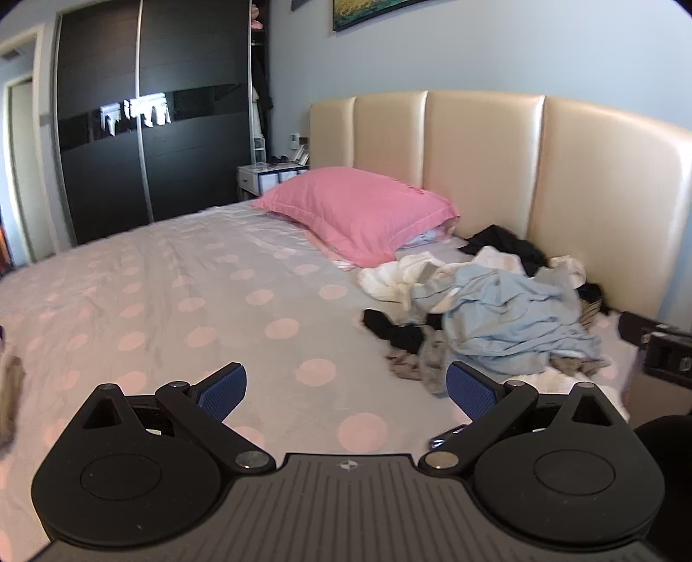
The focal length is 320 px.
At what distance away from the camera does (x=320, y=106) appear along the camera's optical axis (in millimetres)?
1534

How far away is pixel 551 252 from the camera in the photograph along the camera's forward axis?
835mm

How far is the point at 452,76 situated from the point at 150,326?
1267 millimetres

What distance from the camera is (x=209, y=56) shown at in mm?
1703

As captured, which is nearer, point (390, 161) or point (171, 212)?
point (390, 161)

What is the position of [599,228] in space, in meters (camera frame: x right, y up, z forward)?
(0.697, 0.168, 0.683)

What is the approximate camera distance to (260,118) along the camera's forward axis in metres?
2.165

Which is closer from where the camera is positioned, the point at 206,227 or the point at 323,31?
the point at 206,227

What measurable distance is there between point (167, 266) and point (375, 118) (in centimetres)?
102.6

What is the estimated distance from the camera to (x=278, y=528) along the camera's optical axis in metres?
0.042

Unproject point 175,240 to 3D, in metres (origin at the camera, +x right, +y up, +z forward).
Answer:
(-0.661, 0.188, 1.101)

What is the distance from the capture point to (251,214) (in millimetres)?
1344

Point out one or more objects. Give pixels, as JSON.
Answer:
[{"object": "brown cloth", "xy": [11, 397]}]

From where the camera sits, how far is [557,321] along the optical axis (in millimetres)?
523

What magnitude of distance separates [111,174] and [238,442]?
2.442 m

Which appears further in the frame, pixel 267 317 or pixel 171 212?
pixel 171 212

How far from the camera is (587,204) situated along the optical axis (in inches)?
27.30

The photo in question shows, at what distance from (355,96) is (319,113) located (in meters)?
0.235
